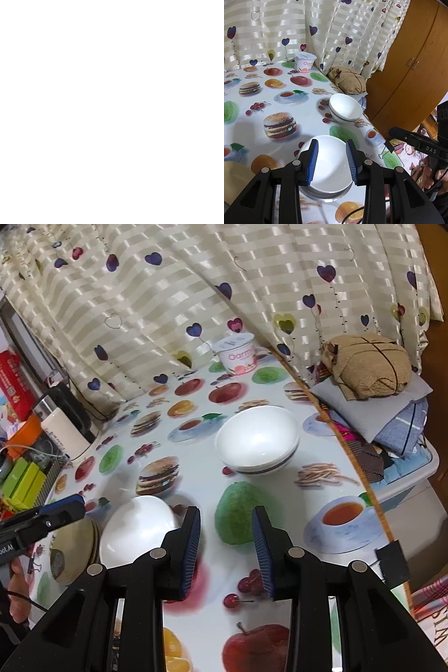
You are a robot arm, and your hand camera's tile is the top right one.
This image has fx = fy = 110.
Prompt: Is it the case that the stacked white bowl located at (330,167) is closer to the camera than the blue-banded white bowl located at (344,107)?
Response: Yes.

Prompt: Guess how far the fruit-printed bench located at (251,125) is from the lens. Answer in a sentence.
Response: From the viewpoint of this photo, the fruit-printed bench located at (251,125) is 21.6 centimeters away.

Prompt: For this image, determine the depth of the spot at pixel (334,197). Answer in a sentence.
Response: The spot at pixel (334,197) has a depth from the camera of 15.3 centimeters.

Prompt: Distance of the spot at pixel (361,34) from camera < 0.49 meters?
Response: No.

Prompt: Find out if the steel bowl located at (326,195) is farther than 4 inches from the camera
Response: Yes.

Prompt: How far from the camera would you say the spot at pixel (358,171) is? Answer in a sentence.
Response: The spot at pixel (358,171) is at a depth of 6.9 centimeters.

